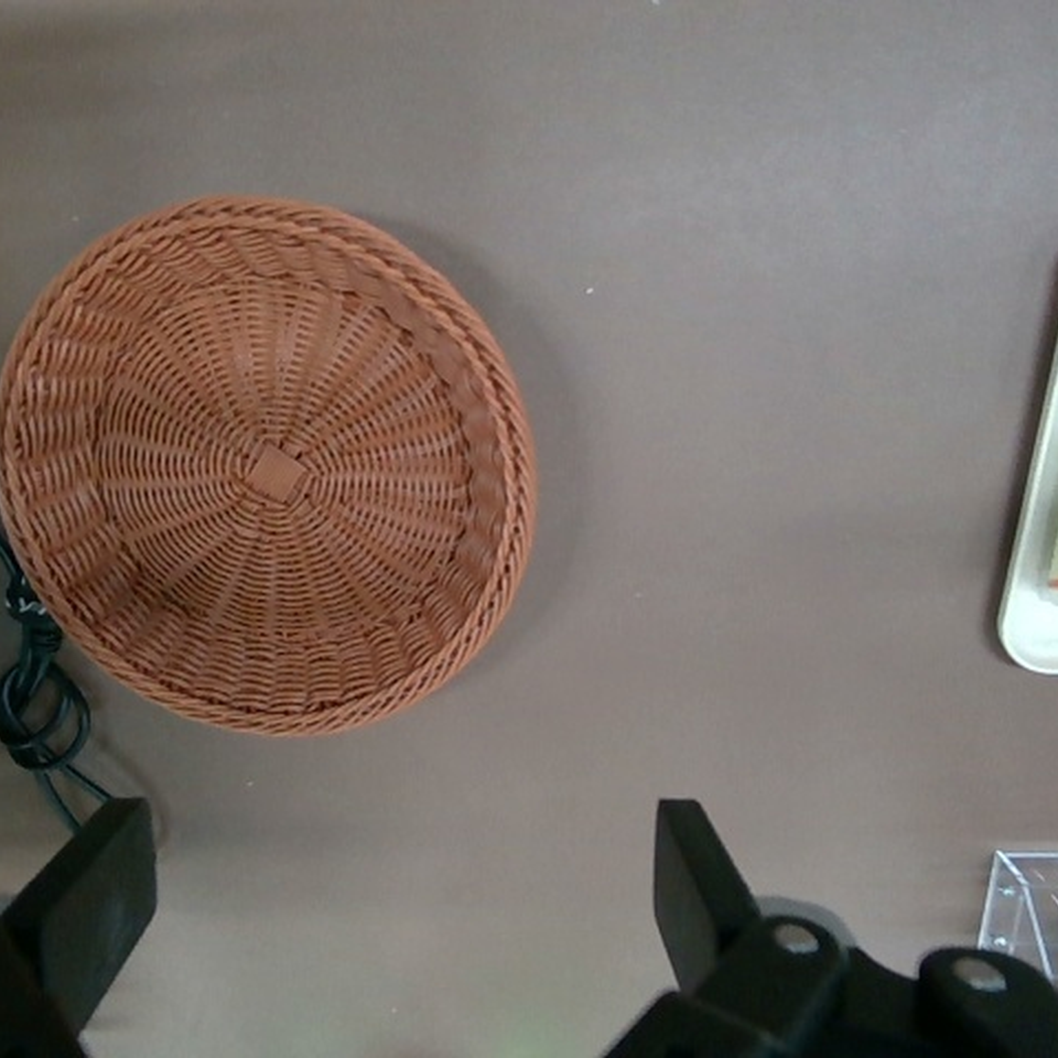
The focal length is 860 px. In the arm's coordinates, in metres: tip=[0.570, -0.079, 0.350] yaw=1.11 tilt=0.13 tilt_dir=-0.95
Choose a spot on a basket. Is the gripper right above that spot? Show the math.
Basket: at (265, 446)
Where the gripper would land: (485, 475)
Gap right in the image ≈ -0.124 m
Gap up in the image ≈ 0.013 m
Image right, in the arm's axes = (cos(yaw), sin(yaw)) = (cos(1.11), sin(1.11)) = (0.445, 0.896)
Image up, in the arm's axes = (-sin(yaw), cos(yaw)) = (-0.896, 0.445)
Move = gap right × image right + gap up × image up = -0.124 × (0.445, 0.896) + 0.013 × (-0.896, 0.445) = (-0.067, -0.105) m
Goal = tip + move = (0.570, -0.079) + (-0.067, -0.105) = (0.503, -0.184) m
Distance to move = √((-0.067)² + (-0.105)²) = 0.125 m
Lined up (within 0.02 m)? 0.125 ≥ 0.02, so no
